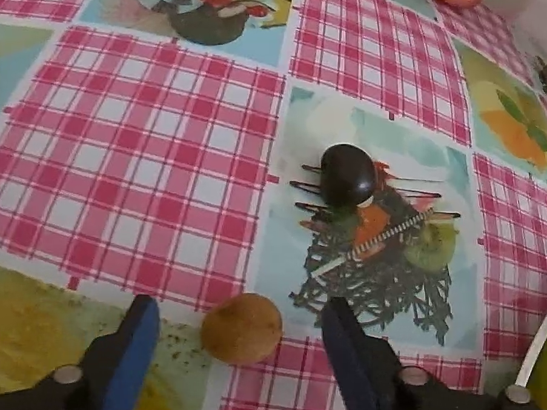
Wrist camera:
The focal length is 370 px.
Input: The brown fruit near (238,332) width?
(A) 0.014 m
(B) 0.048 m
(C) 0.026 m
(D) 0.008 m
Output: C
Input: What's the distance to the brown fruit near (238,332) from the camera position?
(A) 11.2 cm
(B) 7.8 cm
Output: A
